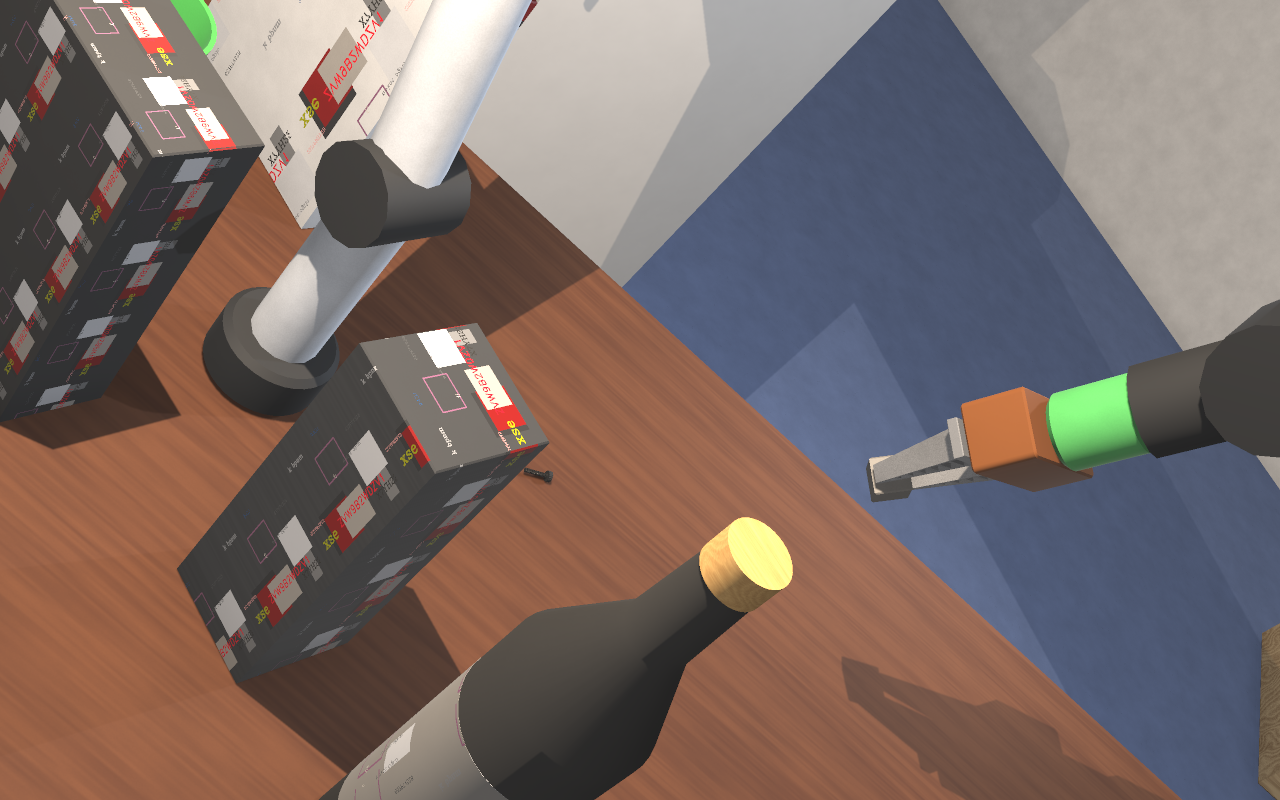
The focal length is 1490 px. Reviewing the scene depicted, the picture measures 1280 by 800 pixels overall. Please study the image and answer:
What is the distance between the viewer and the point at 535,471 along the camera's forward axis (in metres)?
0.936

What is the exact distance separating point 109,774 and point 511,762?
0.204 metres

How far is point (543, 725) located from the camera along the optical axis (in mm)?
575

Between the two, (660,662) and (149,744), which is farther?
(149,744)

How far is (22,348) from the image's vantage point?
0.703 m

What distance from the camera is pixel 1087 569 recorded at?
9.064 feet

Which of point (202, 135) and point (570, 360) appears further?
point (570, 360)

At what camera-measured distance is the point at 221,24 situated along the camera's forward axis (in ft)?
3.139

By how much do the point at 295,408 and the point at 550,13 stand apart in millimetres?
1057

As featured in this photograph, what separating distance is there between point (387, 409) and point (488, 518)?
28.1 centimetres

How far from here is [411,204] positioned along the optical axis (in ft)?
2.407

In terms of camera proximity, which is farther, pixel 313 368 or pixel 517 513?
pixel 517 513

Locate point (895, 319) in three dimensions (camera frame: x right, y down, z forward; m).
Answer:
(0.493, -0.155, 2.869)

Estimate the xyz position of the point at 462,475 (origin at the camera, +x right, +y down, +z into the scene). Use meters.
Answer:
(-0.076, 0.032, 0.634)

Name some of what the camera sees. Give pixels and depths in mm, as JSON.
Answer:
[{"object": "bottle", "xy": [574, 687], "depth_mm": 571}]

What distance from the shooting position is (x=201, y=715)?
0.709 m

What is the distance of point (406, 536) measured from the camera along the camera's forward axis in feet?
2.191

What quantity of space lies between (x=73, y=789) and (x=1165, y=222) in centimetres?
341.9
